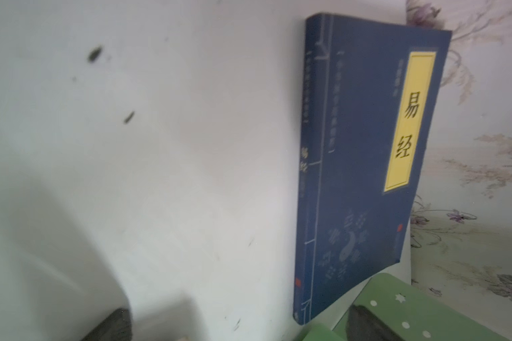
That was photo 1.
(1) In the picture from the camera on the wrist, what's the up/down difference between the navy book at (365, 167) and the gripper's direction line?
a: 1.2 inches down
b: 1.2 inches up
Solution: b
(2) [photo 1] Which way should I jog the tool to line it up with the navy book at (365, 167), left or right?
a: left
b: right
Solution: b
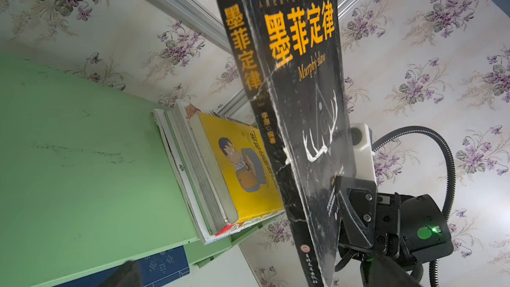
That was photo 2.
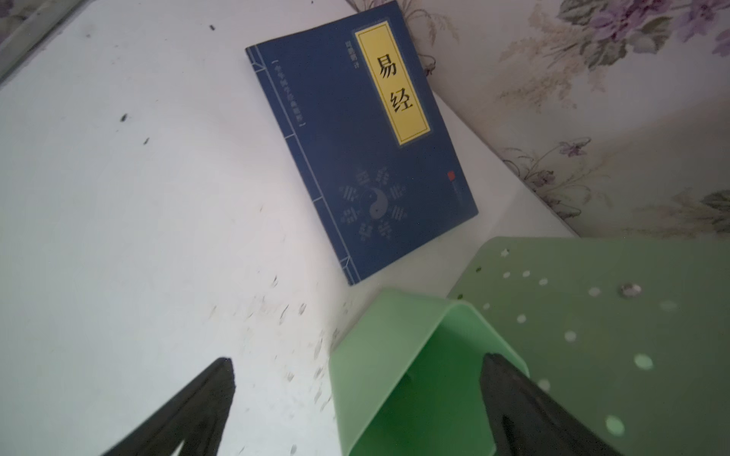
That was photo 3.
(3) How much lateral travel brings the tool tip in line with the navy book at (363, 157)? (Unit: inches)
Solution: 0.1 inches right.
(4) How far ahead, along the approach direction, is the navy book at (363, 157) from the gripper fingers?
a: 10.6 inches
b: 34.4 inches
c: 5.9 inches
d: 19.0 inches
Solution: c
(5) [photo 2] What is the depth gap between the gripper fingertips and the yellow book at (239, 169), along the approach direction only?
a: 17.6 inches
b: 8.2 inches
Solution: b
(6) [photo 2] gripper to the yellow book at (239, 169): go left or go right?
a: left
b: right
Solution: a
